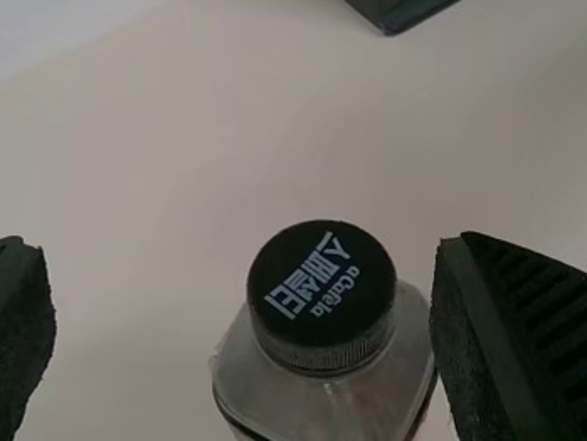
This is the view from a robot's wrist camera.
(1) nearer the camera? pixel [582, 293] or pixel [537, 172]
Solution: pixel [582, 293]
(2) If you stretched a string from pixel [537, 172] straight to pixel [101, 0], how long would it be (mm)?
Solution: about 317 mm
(3) Which of these is closer to the viewer: pixel [377, 342] or pixel [101, 0]?
Solution: pixel [377, 342]
(4) At what distance from the camera does pixel [441, 179] appear (mm)?
Solution: about 387 mm
(5) What distance is pixel [493, 7] from the camera at (mm)?
Solution: about 464 mm
(6) Distance of pixel [493, 7] relative to pixel [582, 293] (mm)?
Solution: about 411 mm
(7) Checking: how far is pixel [269, 330] from my camera right now (mm)?
Solution: about 163 mm
